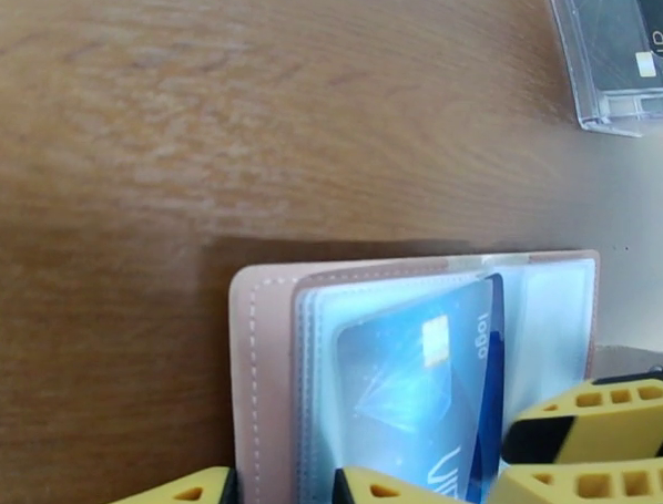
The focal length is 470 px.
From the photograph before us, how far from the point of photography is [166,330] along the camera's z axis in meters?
0.082

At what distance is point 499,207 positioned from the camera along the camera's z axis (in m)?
0.134

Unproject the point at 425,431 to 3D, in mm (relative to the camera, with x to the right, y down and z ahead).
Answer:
(24, 44, 107)

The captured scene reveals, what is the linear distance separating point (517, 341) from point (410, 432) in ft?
0.160

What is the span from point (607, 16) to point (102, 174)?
200 mm

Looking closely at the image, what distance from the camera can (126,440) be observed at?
0.254ft

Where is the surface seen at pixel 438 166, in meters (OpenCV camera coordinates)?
(0.028, -0.022, 0.119)

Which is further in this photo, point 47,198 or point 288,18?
point 288,18

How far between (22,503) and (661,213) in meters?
0.341

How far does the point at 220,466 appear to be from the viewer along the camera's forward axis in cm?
8.4

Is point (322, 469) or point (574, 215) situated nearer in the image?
point (322, 469)

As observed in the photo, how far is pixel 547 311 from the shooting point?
0.469 feet

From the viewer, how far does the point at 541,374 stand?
14.5 cm

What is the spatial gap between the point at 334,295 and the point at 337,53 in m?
0.055

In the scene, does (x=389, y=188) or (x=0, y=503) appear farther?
(x=389, y=188)

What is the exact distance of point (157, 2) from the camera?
0.253ft

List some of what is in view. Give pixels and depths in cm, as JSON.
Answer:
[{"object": "card holder", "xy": [548, 304], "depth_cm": 14.3}, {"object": "blue credit card", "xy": [411, 387], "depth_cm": 10.3}]

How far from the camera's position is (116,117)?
0.075 m
